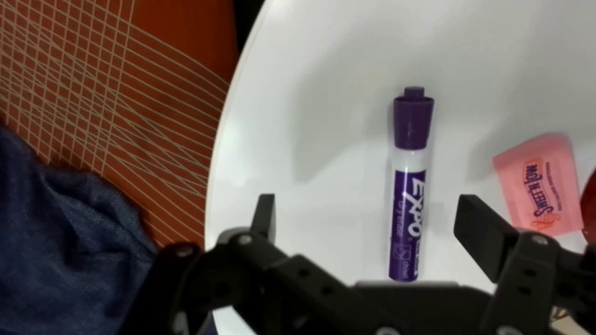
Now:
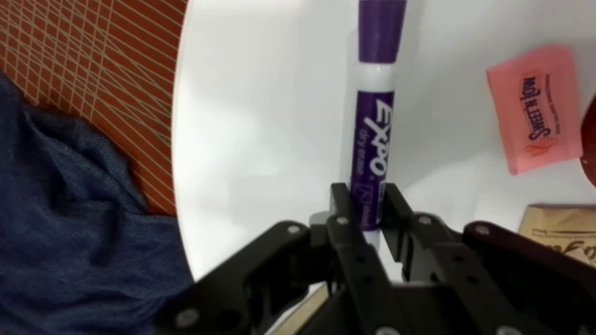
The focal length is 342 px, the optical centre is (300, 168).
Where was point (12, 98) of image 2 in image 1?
[25, 158]
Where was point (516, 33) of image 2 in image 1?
[517, 128]
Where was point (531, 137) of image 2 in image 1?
[535, 213]
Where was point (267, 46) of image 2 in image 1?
[295, 150]
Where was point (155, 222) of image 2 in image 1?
hidden
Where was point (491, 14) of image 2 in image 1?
[494, 114]
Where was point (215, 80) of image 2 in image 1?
[247, 181]
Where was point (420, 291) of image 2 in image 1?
on the gripper
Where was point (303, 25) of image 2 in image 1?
[326, 131]
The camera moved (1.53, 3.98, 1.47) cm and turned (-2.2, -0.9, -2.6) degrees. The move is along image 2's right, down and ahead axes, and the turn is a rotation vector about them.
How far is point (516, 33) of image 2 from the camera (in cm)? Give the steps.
Match in image 1: (517, 128)
Lens distortion: small
Corrected for the turn = (517, 128) rotated by (2.2, 0.9, 2.6) degrees = (528, 124)
Parallax in y = 124 − 33 = 91 px
Pixels from centre = 124 − 168 = -44 px
Depth = (focal length × move down − pixels from centre × move ahead) ÷ parallax = (342 × 3.98 − (-44) × 1.47) ÷ 91 = (1361.16 − (-64.68)) ÷ 91 = 1425.84 ÷ 91 = 15.7 cm
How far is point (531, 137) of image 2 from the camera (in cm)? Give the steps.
Match in image 1: (535, 213)
Lens distortion: small
Corrected for the turn = (535, 213) rotated by (2.2, 0.9, 2.6) degrees = (540, 211)
Parallax in y = 211 − 137 = 74 px
Pixels from centre = 211 − 168 = 43 px
Depth = (focal length × move down − pixels from centre × move ahead) ÷ parallax = (342 × 3.98 − 43 × 1.47) ÷ 74 = (1361.16 − 63.21) ÷ 74 = 1297.95 ÷ 74 = 17.5 cm
